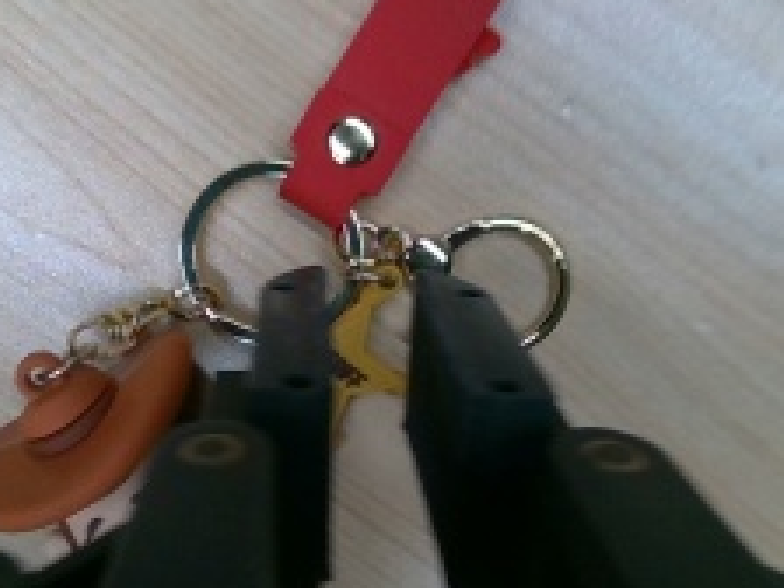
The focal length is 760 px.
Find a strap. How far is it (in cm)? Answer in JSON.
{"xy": [421, 29], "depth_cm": 11.8}
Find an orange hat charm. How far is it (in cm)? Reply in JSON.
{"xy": [64, 449], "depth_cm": 9.5}
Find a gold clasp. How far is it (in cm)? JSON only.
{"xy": [365, 337], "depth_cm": 11.3}
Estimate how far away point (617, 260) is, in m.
0.126
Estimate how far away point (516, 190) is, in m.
0.125
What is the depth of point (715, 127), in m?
0.122
